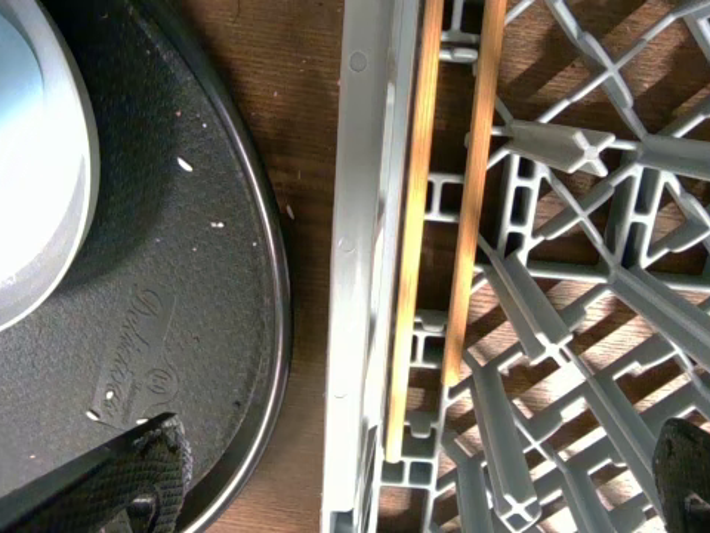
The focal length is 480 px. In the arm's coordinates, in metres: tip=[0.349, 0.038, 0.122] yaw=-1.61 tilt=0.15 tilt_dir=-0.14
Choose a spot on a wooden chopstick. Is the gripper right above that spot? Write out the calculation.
Wooden chopstick: at (463, 250)
Going straight down, the gripper lands at: (411, 278)
Gap right in the picture ~ 0.022 m
Gap up in the picture ~ 0.011 m
Picture right, in the arm's axes = (cos(yaw), sin(yaw)) = (cos(-1.61), sin(-1.61)) = (-0.039, -0.999)
Picture up, in the arm's axes = (-sin(yaw), cos(yaw)) = (0.999, -0.039)
Move = gap right * picture right + gap up * picture up = 0.022 * (-0.039, -0.999) + 0.011 * (0.999, -0.039) = (0.010, -0.022) m
New position = tip + move = (0.349, 0.038) + (0.010, -0.022) = (0.359, 0.016) m
Distance to move = sqrt(0.010**2 + (-0.022)**2) = 0.024 m
Lined up (within 0.02 m)? 0.024 >= 0.02, so no
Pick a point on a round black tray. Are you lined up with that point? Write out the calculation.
Round black tray: at (157, 335)
Going straight down, the gripper lands at: (411, 278)
Gap right in the picture ~ -0.121 m
Gap up in the picture ~ -0.036 m
Picture right, in the arm's axes = (cos(yaw), sin(yaw)) = (cos(-1.61), sin(-1.61)) = (-0.039, -0.999)
Picture up, in the arm's axes = (-sin(yaw), cos(yaw)) = (0.999, -0.039)
Move = gap right * picture right + gap up * picture up = -0.121 * (-0.039, -0.999) + (-0.036) * (0.999, -0.039) = (-0.031, 0.122) m
New position = tip + move = (0.349, 0.038) + (-0.031, 0.122) = (0.318, 0.160) m
Distance to move = sqrt((-0.031)**2 + 0.122**2) = 0.126 m
Lined up (within 0.02 m)? 0.126 >= 0.02, so no
